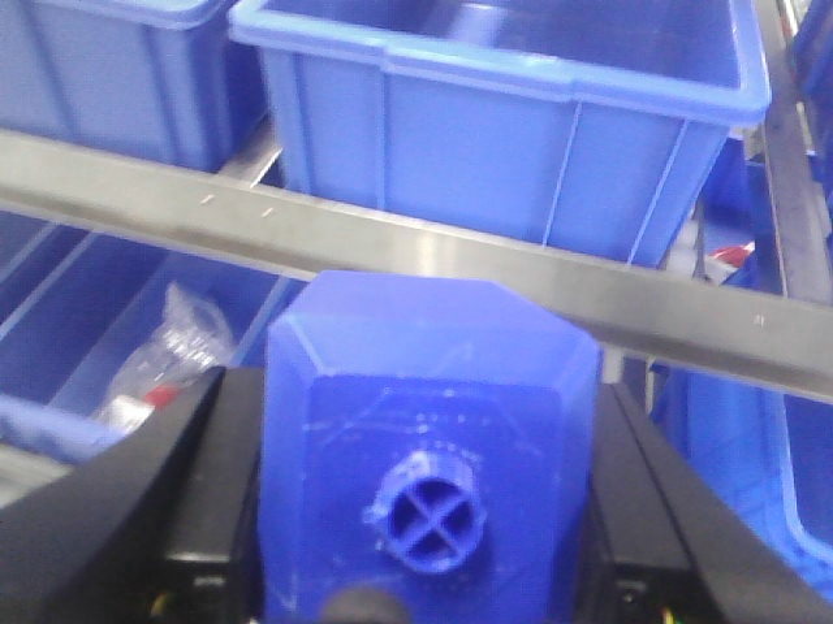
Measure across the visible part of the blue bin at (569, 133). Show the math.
Real span ≈ 30.9 cm
Edges: (280, 133), (726, 133)
Apparent span = 726 - 280 = 446 px
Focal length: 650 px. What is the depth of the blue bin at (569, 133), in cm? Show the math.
Distance from the camera = focal length · real span / apparent span = 650 · 30.9 / 446 = 45.0 cm
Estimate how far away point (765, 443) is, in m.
0.758
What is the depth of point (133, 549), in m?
0.071
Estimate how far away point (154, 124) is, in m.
0.537
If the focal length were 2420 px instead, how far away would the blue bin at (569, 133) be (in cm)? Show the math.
Distance from the camera = focal length · real span / apparent span = 2420 · 30.9 / 446 = 167.7 cm
